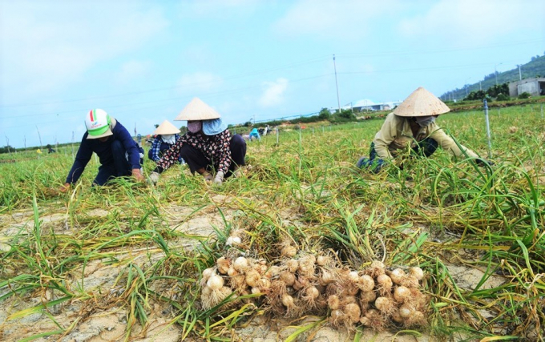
From the camera's viewpoint, the closer of the long-sleeve shirt at (406, 138) and the bundle of garlic at (320, 290) is the bundle of garlic.
In the real world, the longest dimension of the bundle of garlic at (320, 290) is about 85 cm.
